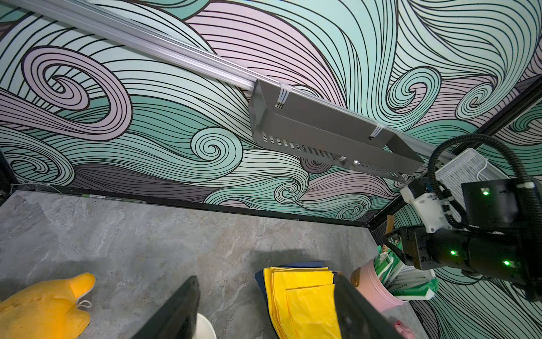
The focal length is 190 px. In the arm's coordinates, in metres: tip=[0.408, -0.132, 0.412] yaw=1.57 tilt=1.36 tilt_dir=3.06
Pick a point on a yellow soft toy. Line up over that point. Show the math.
Yellow soft toy: pixel (44, 305)
Where the gripper would land: below the picture
Offset right in the picture ≈ -0.229 m
Offset up in the picture ≈ 0.066 m
Picture right, in the arm's axes = (cos(yaw), sin(yaw)) = (cos(1.57), sin(1.57)) = (0.001, 1.000)
Picture up, in the arm's axes = (-sin(yaw), cos(yaw)) = (-1.000, 0.001)
Move = offset right × picture right + offset up × picture up = -0.229 × (0.001, 1.000) + 0.066 × (-1.000, 0.001) = (-0.066, -0.229) m
Goal = tip + move = (0.408, -0.132) + (-0.066, -0.229) = (0.342, -0.361) m
Distance to move = √((-0.066)² + (-0.229)²) = 0.238 m
Lined up to begin with (within 0.02 m)? 0.238 ≥ 0.02, so no
